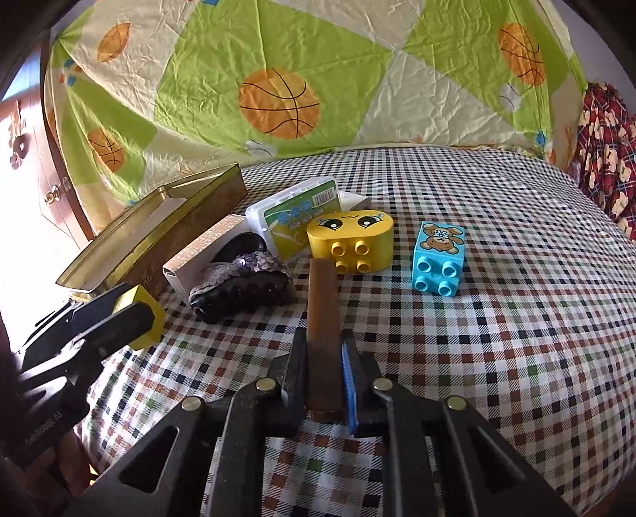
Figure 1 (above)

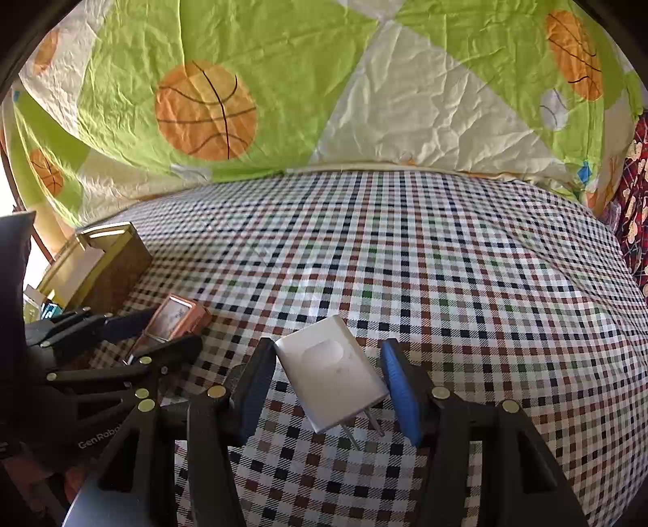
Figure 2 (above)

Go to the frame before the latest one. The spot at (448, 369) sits 10.7 cm from the camera.
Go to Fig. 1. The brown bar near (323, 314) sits 12.1 cm from the camera.
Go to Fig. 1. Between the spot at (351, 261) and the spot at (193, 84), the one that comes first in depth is the spot at (351, 261).
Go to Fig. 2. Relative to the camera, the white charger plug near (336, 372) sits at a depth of 10.2 cm.
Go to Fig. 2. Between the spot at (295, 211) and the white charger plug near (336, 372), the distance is 19.9 cm.
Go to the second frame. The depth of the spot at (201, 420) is 6.1 cm.
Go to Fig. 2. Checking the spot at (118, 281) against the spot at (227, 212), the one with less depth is the spot at (118, 281).
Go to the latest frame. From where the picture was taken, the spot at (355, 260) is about 19.6 cm away.
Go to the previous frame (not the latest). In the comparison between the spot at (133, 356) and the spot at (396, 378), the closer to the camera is the spot at (396, 378).
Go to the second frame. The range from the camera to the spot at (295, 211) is 26.1 cm.
